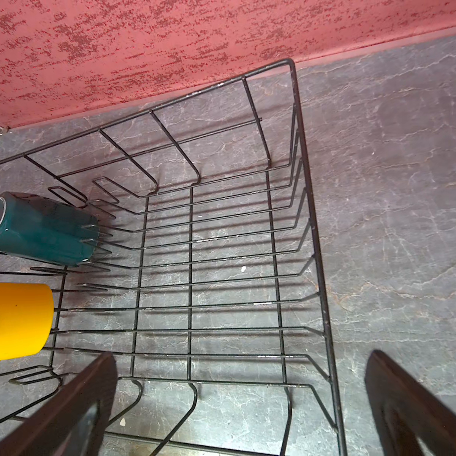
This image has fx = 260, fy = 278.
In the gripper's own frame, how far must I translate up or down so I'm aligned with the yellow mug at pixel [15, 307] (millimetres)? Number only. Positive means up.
-119
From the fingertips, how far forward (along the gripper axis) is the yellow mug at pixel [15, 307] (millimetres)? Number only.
151
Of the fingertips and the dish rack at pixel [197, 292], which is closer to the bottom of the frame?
the fingertips
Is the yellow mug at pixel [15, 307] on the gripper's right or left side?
left
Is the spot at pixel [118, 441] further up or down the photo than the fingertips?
down
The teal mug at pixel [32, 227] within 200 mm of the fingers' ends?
no
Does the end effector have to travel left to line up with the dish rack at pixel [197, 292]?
yes
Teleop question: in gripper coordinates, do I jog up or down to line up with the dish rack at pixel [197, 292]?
down
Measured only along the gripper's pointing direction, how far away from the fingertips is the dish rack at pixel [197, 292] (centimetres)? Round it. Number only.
21
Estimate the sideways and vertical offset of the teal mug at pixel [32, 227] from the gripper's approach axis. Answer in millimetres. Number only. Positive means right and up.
[-252, -55]
